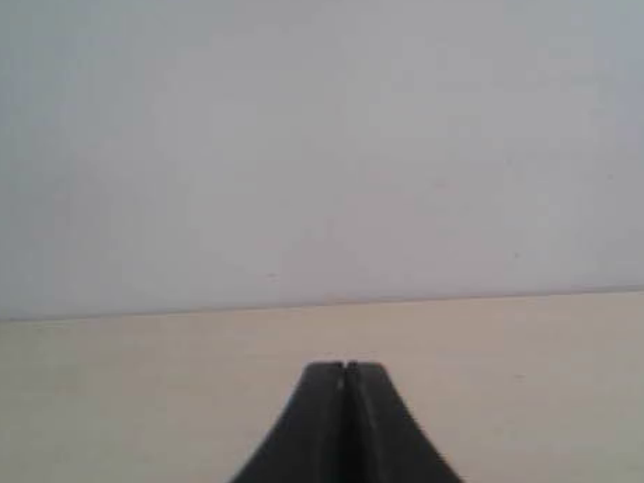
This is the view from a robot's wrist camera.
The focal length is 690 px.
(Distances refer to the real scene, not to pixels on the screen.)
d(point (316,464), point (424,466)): 1.3cm.
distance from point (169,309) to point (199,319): 4.0cm.
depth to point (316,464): 8.4cm.
